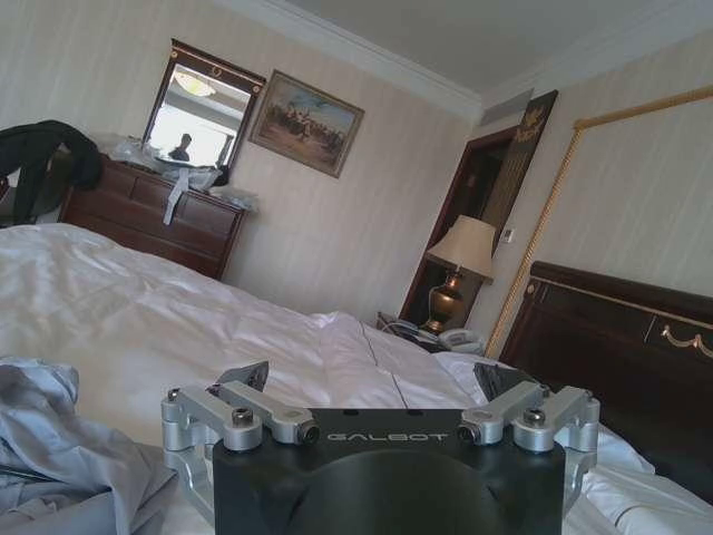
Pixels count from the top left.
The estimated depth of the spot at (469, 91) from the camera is 3833 millimetres.
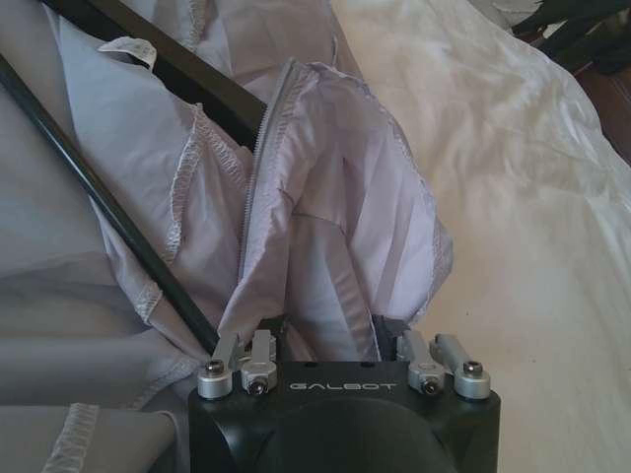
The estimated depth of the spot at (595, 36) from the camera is 2218 millimetres.
